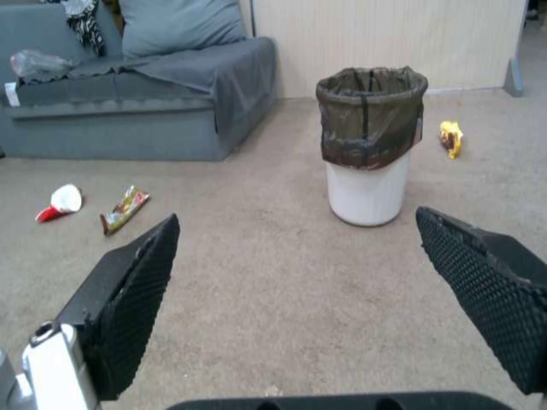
Operator: How long would a straight line from the point at (505, 39) to the bin seen at (369, 144) be?
A: 81.5 cm
B: 209.6 cm
C: 130.7 cm
D: 336.2 cm
Robot: C
Operator: Which is nearer to us in this shot, the point at (403, 289) or the point at (43, 298)?
A: the point at (403, 289)
B: the point at (43, 298)
Robot: A
Operator: Estimate the true distance between the point at (403, 289) and the point at (361, 172).
A: 6.4 cm
B: 23.1 cm
C: 12.1 cm
Robot: B
Operator: Am I right that the point at (424, 142) is closer to the camera than the bin seen at (369, 144), or not?
A: Yes
B: No
Robot: B
Operator: Tell me which of the point at (60, 35) and the point at (505, 39) is more distant from the lens.
A: the point at (505, 39)
B: the point at (60, 35)
Robot: B
Operator: Depth of the point at (301, 36) from the viewer?
A: 241.5 cm
B: 166.7 cm
Robot: B
